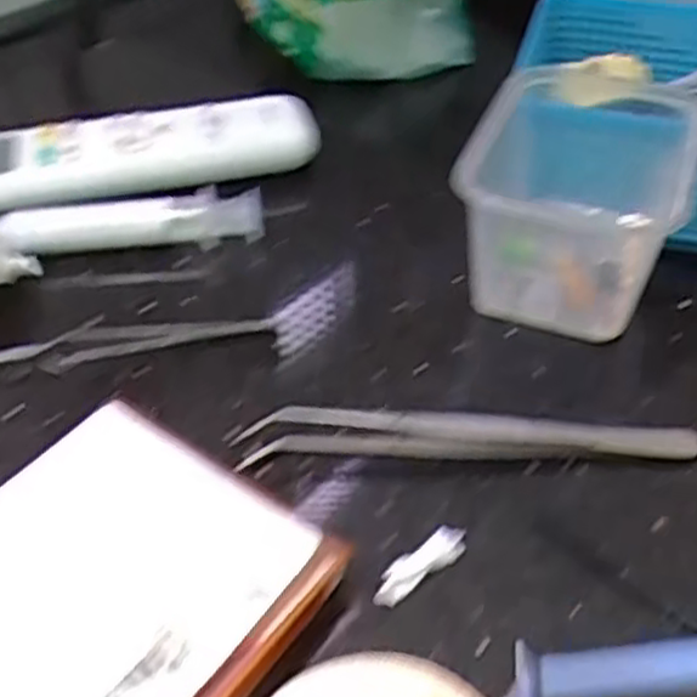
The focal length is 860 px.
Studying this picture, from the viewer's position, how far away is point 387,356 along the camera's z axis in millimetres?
312

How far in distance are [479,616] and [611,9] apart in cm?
33.6

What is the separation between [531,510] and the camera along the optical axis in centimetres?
26.3

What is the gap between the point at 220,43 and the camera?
1.990 feet

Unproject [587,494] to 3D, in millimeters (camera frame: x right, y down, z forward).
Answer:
(74, 46, 266)

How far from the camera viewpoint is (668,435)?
0.908 ft

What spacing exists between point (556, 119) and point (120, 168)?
0.620 ft

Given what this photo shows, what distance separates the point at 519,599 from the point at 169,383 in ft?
0.465

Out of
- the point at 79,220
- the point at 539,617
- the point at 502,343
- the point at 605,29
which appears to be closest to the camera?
the point at 539,617

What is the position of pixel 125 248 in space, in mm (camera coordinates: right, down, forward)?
(-92, -42, 358)

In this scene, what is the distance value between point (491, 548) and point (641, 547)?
4.5cm

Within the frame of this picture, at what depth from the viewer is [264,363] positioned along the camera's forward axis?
0.308 meters

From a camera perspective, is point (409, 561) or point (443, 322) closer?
point (409, 561)

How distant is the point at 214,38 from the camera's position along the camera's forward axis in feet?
1.989

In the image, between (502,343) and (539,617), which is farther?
(502,343)

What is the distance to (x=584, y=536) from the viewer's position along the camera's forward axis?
25.5 centimetres

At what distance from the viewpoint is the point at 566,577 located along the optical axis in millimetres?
246

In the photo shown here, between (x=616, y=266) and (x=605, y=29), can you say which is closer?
(x=616, y=266)

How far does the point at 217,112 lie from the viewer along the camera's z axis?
404mm

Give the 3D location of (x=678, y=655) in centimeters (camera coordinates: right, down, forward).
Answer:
(5.2, 4.8, 13.5)

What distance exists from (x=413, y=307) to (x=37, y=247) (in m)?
0.156

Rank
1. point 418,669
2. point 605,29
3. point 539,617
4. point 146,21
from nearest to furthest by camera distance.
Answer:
point 418,669, point 539,617, point 605,29, point 146,21
